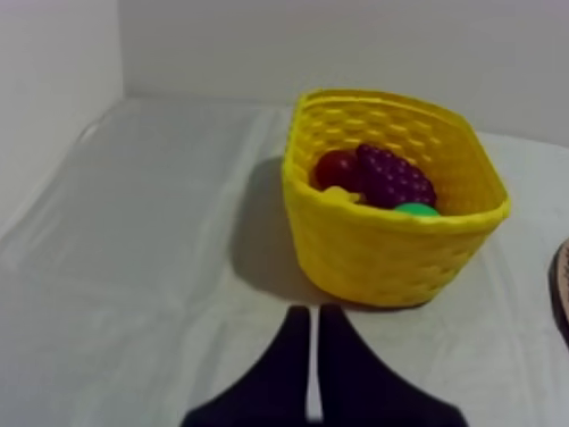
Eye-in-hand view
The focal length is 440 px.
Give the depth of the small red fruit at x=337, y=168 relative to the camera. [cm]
48.2 cm

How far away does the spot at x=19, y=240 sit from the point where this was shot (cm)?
44.6 cm

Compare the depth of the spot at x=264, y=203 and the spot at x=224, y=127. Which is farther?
The spot at x=224, y=127

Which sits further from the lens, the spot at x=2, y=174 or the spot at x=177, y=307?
The spot at x=2, y=174

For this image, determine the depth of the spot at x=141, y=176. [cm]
53.8 cm

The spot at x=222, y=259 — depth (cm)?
41.9 cm

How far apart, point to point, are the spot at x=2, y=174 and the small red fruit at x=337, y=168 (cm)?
39.8 cm

